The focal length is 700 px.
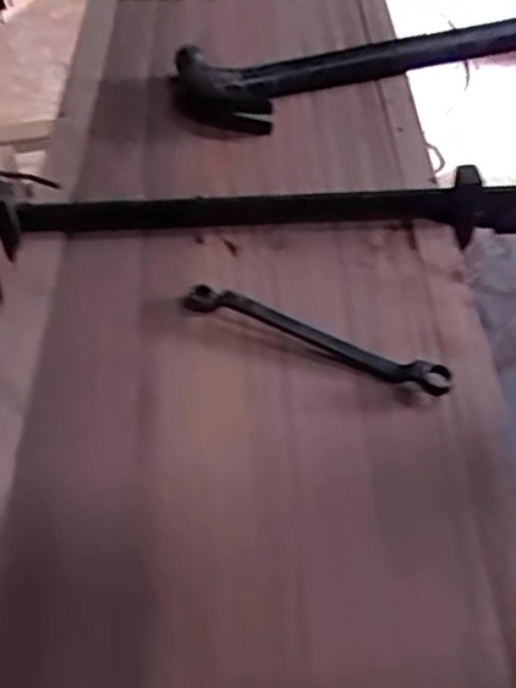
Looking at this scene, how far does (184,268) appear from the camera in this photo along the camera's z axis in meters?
0.542

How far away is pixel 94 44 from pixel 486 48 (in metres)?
0.407

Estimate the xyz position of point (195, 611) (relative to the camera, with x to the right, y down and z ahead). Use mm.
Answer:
(-36, 154, 386)

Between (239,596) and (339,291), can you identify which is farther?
(339,291)

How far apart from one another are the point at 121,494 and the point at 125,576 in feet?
0.168

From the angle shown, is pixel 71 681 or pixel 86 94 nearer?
pixel 71 681

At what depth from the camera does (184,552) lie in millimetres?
405

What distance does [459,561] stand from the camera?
1.305ft

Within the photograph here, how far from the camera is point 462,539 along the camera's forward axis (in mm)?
404

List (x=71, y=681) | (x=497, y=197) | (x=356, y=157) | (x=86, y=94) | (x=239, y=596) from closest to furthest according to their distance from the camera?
(x=71, y=681), (x=239, y=596), (x=497, y=197), (x=356, y=157), (x=86, y=94)

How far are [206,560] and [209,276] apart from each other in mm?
217

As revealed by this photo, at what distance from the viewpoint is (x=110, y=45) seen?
31.12 inches

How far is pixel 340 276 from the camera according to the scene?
53.0 cm

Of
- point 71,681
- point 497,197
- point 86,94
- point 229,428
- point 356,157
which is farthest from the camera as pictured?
point 86,94

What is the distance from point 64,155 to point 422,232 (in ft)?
1.053

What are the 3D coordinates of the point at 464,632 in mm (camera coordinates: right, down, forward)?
(113, 160, 370)

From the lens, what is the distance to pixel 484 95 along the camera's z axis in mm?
1879

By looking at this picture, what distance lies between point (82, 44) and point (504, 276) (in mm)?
1015

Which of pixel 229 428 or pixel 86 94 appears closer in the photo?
pixel 229 428

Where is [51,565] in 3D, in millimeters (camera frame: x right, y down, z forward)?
(-118, 127, 390)

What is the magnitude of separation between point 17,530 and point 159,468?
91 mm

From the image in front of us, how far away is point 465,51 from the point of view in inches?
29.27

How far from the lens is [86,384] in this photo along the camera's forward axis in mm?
466
